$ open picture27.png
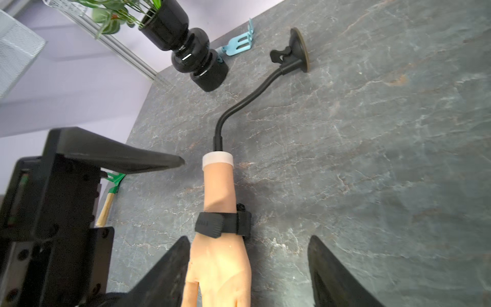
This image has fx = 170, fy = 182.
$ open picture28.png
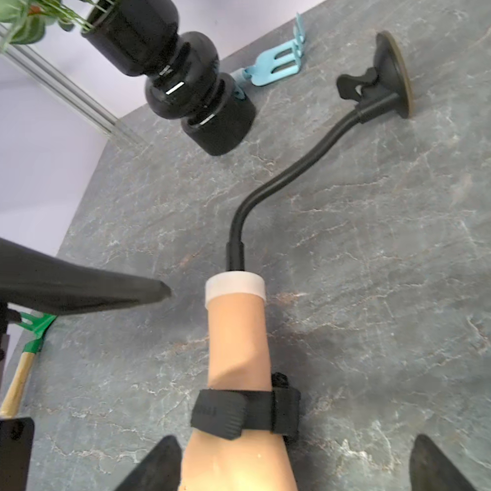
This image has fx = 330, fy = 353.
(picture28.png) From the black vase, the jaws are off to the right as seen in the photo.
